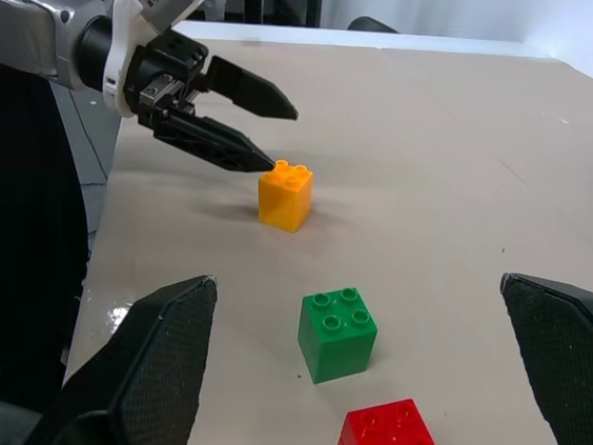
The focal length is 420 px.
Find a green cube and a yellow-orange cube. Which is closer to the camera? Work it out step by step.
Green cube: at (339, 329), depth ~ 19.6 cm
Yellow-orange cube: at (285, 187), depth ~ 27.7 cm
Comparison: 19.6 < 27.7
Closer: green cube
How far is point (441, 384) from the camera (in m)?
0.217
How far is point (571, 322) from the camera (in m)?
0.075
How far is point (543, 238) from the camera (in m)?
0.329
